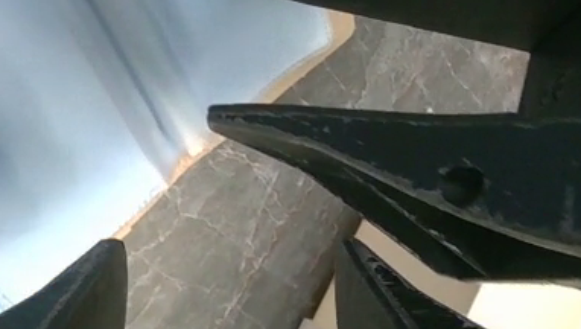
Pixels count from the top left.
Report the depth value at pixel (x=423, y=137). 12.7 centimetres.
How far is pixel (x=274, y=252) from me, looking through this camera? 23.6 centimetres.
does pixel (x=443, y=86) sit further than 10 centimetres away from the lens Yes.
